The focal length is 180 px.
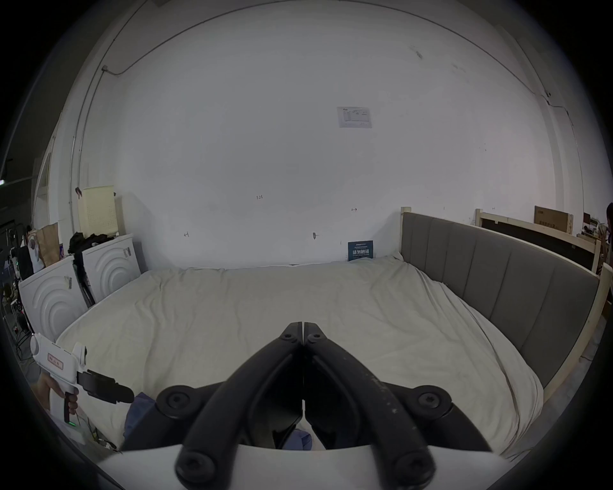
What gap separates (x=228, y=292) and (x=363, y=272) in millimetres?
715

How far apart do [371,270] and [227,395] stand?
38.89 inches

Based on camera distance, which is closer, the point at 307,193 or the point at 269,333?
the point at 269,333

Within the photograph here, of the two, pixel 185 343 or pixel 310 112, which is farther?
pixel 310 112

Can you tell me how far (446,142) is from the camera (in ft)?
3.224

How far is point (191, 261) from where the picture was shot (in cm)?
126.2

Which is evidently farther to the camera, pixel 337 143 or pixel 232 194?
pixel 232 194

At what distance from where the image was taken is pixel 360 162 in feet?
3.509

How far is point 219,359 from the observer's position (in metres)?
0.423

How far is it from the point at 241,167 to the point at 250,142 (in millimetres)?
182

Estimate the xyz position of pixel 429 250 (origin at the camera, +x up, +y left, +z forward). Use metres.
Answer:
(-0.026, -0.596, 0.750)

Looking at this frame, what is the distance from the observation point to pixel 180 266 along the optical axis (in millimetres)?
1277

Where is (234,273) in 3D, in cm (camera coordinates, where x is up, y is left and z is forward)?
(-17.6, 45.1, 107.2)

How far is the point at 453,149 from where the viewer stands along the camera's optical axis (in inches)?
38.99

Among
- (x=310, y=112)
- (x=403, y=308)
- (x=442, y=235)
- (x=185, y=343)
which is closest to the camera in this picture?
(x=185, y=343)

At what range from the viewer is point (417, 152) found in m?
1.029

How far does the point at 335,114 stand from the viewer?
0.988 m

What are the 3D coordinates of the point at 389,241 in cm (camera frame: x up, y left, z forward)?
(3.2, -57.9, 118.7)

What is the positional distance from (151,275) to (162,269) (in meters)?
0.125

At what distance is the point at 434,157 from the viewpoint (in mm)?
1024

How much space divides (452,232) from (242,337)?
2.864 ft

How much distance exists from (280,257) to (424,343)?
3.287 feet

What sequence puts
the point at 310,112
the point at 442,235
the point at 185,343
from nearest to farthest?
the point at 185,343 → the point at 442,235 → the point at 310,112
